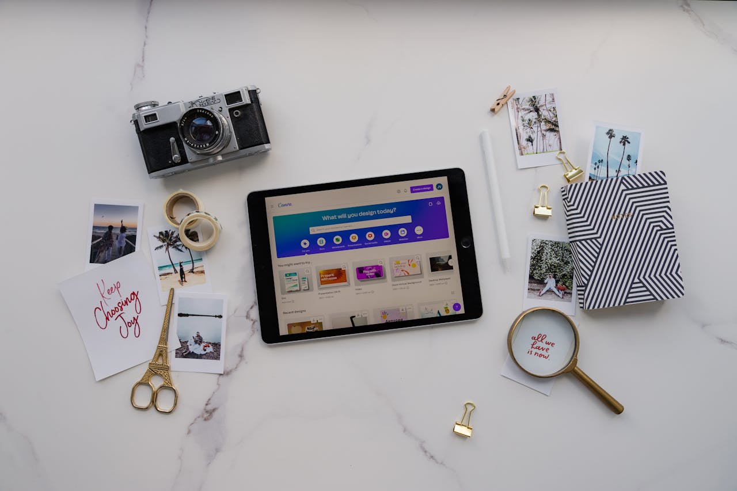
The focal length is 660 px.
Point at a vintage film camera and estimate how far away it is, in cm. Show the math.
Pixel: (200, 131)
Endpoints: (140, 143), (262, 120)
Size in the image = sqrt((262 - 140)**2 + (143 - 120)**2) = 124 px
Actual size ~ 13.8 cm
Distance from the camera = focal length * actual size / size in the image = 660 * 13.8 / 124 = 73.5 cm
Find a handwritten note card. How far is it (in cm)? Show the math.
Pixel: (116, 314)
Endpoints: (110, 262), (124, 369)
Size in the image = sqrt((124 - 110)**2 + (369 - 262)**2) = 108 px
Actual size ~ 12.2 cm
Distance from the camera = focal length * actual size / size in the image = 660 * 12.2 / 108 = 74.6 cm
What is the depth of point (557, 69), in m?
0.772
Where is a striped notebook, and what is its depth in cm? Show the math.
Pixel: (623, 240)
Endpoints: (611, 178), (634, 302)
Size in the image = sqrt((634 - 611)**2 + (302 - 178)**2) = 126 px
Actual size ~ 14.1 cm
Distance from the camera = focal length * actual size / size in the image = 660 * 14.1 / 126 = 73.9 cm
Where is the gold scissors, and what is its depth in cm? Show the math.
Pixel: (158, 368)
Endpoints: (148, 407), (171, 288)
Size in the image = sqrt((171 - 148)**2 + (407 - 288)**2) = 121 px
Actual size ~ 13.7 cm
Distance from the camera = focal length * actual size / size in the image = 660 * 13.7 / 121 = 74.7 cm
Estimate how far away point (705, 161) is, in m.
0.768
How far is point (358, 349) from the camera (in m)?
0.753
